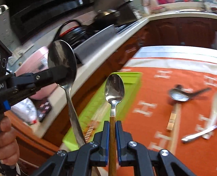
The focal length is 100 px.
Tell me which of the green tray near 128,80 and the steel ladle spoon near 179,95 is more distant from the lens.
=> green tray
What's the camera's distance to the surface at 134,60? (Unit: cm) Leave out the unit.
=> 48.2
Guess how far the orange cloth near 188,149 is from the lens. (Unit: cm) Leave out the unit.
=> 13.3
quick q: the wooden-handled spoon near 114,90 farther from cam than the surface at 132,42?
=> No
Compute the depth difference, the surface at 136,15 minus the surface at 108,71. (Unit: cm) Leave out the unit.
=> 31.8
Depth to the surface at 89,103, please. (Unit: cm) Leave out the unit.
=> 32.0
